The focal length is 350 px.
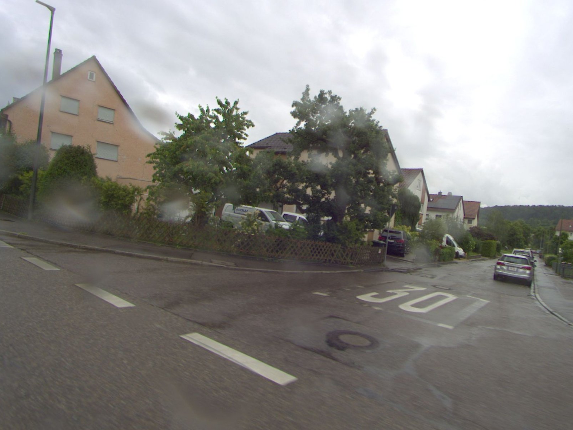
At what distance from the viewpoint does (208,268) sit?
33.9ft

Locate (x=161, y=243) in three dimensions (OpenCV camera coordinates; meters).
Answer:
(-4.49, 1.01, 13.13)

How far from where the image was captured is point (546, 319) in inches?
348

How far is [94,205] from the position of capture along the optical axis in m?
13.6

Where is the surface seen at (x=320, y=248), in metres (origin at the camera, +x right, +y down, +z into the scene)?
(1.43, 1.33, 14.57)

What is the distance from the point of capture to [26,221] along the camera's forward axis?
1532cm

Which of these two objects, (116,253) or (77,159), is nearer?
(116,253)

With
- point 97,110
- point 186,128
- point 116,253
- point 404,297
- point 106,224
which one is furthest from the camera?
point 97,110

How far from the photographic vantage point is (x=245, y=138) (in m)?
19.6

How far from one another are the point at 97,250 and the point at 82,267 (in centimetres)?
257

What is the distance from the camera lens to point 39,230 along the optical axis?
1267 cm

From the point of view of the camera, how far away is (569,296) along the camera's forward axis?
1420cm

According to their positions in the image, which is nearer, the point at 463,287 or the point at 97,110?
the point at 463,287

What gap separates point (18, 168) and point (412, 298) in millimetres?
18528

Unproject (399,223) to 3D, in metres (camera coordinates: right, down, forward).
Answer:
(10.81, 0.79, 32.98)

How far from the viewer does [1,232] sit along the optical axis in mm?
11098

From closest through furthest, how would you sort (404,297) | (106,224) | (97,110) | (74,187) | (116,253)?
1. (404,297)
2. (116,253)
3. (106,224)
4. (74,187)
5. (97,110)

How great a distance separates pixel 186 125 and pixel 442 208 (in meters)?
52.0

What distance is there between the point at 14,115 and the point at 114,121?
232 inches

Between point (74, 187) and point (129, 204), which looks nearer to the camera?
point (129, 204)

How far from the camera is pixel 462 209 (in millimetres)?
62677

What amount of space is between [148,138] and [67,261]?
23226 mm

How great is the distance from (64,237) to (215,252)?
185 inches
